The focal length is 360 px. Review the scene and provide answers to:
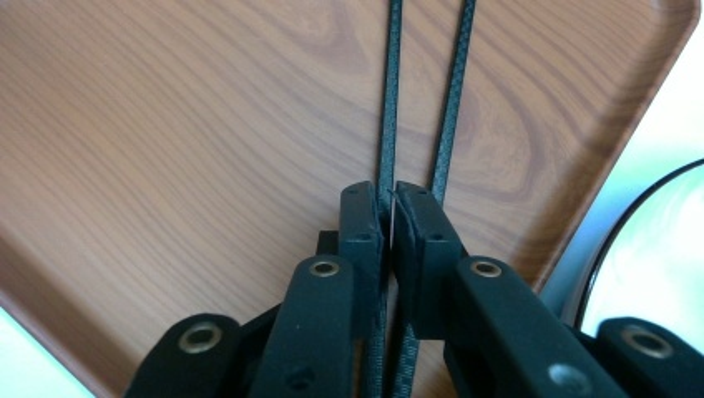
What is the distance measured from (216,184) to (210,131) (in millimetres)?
18

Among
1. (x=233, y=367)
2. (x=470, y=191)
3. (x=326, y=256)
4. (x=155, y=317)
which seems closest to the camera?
(x=233, y=367)

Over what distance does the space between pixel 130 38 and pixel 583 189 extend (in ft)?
0.532

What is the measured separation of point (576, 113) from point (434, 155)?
0.064 meters

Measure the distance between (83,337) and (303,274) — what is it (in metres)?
0.068

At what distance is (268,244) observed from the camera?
0.357ft

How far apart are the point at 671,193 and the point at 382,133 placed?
0.088 m

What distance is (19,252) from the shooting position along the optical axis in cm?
9.7

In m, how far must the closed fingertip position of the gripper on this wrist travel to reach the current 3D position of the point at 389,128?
0.033

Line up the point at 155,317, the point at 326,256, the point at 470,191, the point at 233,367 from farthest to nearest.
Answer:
the point at 470,191
the point at 155,317
the point at 326,256
the point at 233,367

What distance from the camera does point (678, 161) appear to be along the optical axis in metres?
0.145

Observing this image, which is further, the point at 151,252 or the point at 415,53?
the point at 415,53

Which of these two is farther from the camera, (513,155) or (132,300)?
(513,155)

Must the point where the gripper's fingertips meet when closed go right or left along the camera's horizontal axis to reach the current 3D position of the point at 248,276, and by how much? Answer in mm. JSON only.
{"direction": "left", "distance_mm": 39}

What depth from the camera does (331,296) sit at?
0.207 ft

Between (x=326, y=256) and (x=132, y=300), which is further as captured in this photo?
(x=132, y=300)

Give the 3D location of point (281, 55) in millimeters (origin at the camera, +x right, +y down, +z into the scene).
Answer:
(-25, -50, 126)

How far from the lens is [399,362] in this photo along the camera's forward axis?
3.42 inches

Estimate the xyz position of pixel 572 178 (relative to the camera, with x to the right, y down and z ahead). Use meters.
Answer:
(0.081, -0.007, 0.131)

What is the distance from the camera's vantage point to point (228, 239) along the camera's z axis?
0.352ft

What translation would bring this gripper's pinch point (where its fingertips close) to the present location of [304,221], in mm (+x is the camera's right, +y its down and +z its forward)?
(-23, 1, 0)

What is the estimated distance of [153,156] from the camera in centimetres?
11.0

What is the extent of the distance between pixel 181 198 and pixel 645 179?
0.169 m

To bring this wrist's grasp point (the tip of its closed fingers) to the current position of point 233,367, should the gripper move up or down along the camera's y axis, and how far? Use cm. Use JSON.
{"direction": "down", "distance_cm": 1.9}

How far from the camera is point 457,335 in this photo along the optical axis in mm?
71

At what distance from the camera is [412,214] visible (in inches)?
3.27

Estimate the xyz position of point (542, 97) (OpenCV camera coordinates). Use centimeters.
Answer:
(7.4, -4.0, 14.0)
